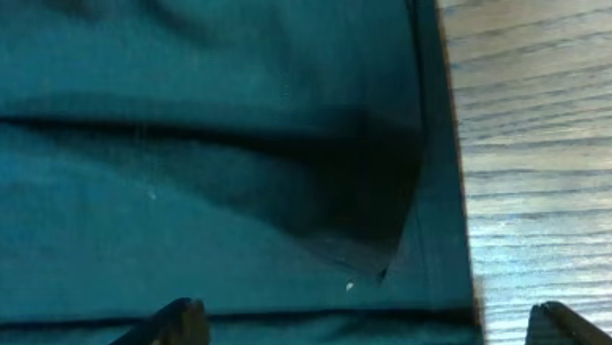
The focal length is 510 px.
Checking: how far is the point at (546,193) from my camera right now (metres)? Just the number. -> 0.173
How much is the distance from the point at (532,331) to the point at (245,173) (metres)? Just the number. -> 0.126
Camera distance of the point at (415,138) (metres)? Just the number. -> 0.174
How far is the point at (546,193) from the point at (226,306) (metres)? Just the number. -> 0.140
How far off is the point at (219,174) from the point at (415,138) (metres)? Just the number. -> 0.076
